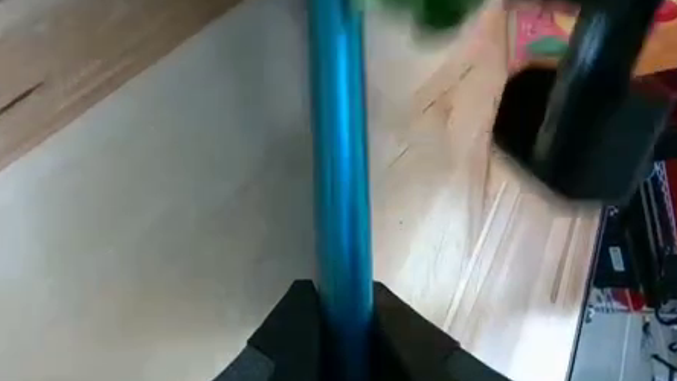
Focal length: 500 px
range to point 624,8 (millimeters):
134
point 664,273 z distance from camera (millimeters):
738
distance camera to point 444,93 (millimeters):
297
farther from camera (point 28,134 vs point 453,104):
point 453,104
3D distance between point 664,273 and point 624,8 (millimeters):
737
distance camera to point 264,290 (millimeters):
188
point 227,157 z distance from camera (millimeters):
180
